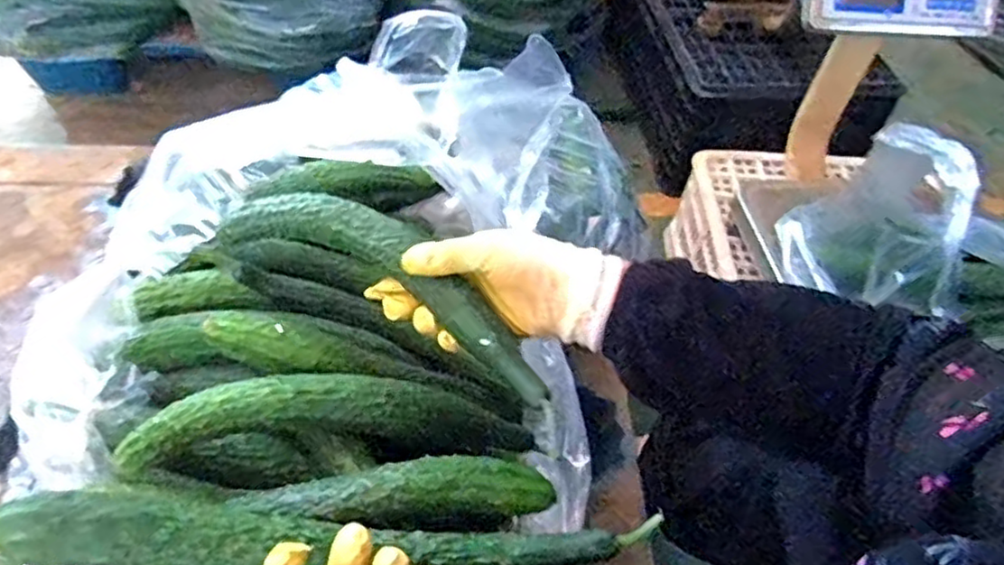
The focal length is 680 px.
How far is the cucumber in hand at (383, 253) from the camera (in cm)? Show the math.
Edges: (220, 224), (547, 392)
Real size ≈ 26.1 cm
Apparent size = √((547 - 220)² + (392 - 224)²) = 368 px
Depth = focal length × real size / apparent size = 680 × 26.1 / 368 = 48.2 cm
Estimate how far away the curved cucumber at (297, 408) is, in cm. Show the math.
Edges: (113, 452), (533, 436)
Real size ≈ 30.1 cm
Apparent size = √((533 - 113)² + (452 - 436)²) = 420 px
Depth = focal length × real size / apparent size = 680 × 30.1 / 420 = 48.7 cm
